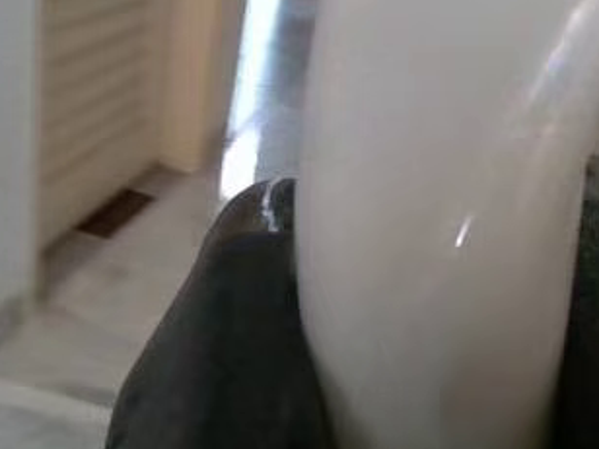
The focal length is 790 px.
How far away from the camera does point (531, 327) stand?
5.7 cm

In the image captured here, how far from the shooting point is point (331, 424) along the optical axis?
6.2 cm

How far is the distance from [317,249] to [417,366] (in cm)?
1.1

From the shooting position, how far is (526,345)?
5.8 centimetres

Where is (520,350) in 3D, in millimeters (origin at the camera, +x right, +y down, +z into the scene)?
(16, 9, 58)

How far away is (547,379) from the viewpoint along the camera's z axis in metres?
0.060

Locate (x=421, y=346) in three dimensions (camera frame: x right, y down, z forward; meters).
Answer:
(0.009, 0.009, 0.058)

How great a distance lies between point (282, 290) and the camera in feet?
0.213

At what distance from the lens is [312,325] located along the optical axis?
0.061 meters

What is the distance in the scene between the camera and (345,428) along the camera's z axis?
6.2 centimetres

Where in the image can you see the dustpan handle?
(510, 156)

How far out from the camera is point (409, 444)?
61 mm
